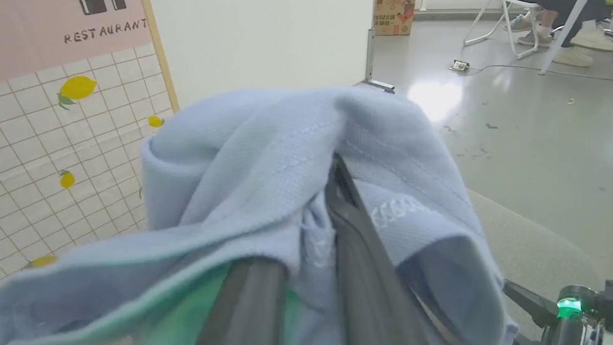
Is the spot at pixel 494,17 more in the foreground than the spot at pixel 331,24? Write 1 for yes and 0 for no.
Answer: 0
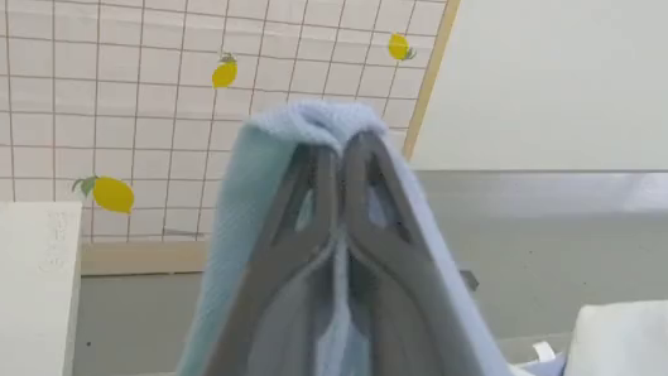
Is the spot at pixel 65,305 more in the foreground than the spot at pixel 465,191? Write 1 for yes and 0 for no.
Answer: 1
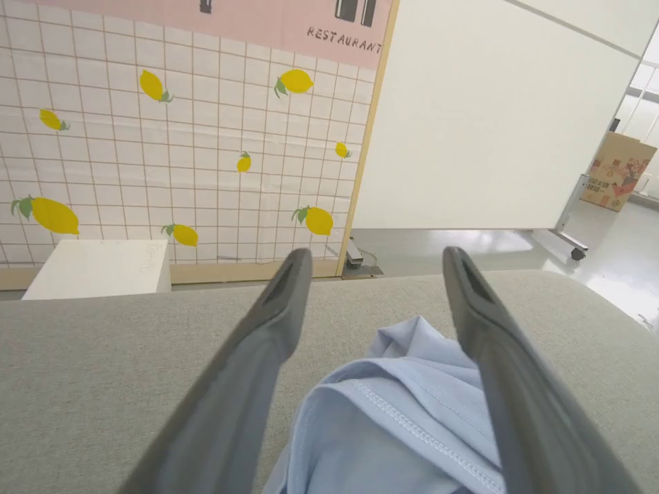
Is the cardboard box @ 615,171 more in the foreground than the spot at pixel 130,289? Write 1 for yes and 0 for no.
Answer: 0
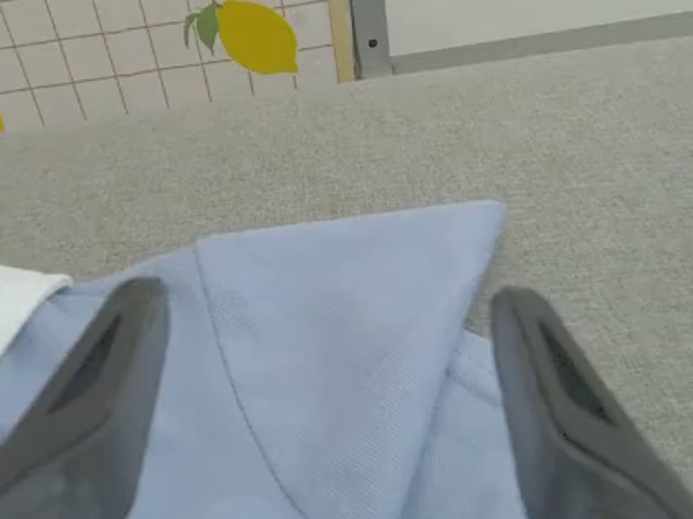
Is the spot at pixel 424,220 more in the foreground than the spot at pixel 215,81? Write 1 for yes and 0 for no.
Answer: 1
